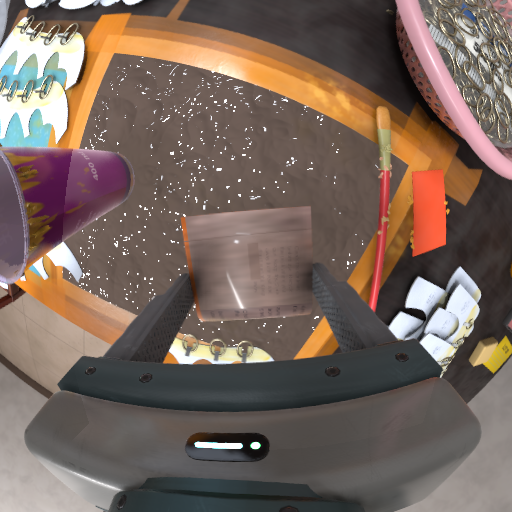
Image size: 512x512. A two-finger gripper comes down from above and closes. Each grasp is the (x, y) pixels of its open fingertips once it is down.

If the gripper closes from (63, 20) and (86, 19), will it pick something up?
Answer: No

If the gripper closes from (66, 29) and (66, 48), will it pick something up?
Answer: Yes

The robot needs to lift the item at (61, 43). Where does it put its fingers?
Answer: [[54, 39], [77, 37]]

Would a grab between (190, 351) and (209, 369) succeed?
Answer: No

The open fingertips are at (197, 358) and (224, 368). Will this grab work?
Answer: No

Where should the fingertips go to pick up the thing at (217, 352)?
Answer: [[208, 342], [228, 360]]

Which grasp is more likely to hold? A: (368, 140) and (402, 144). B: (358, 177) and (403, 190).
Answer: B

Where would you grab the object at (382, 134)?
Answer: [[367, 216], [396, 216]]

